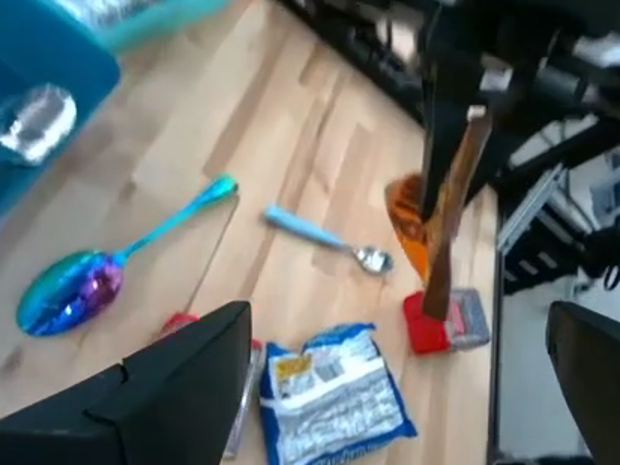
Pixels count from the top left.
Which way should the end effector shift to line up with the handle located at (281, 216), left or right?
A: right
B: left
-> B: left
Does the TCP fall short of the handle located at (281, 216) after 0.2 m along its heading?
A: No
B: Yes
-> B: Yes
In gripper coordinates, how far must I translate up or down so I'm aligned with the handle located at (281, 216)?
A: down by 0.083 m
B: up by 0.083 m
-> A: down by 0.083 m
